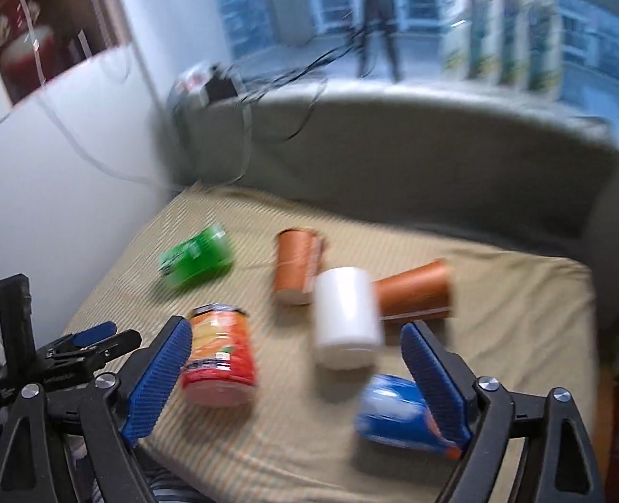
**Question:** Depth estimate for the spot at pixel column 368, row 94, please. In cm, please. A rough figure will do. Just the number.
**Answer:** 38

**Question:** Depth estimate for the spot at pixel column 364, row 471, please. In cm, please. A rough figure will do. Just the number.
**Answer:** 22

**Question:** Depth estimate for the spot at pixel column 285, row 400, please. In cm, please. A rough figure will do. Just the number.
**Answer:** 29

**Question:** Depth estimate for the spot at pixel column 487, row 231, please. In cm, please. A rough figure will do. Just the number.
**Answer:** 42

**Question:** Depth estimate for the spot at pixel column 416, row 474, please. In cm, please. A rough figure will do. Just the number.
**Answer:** 21

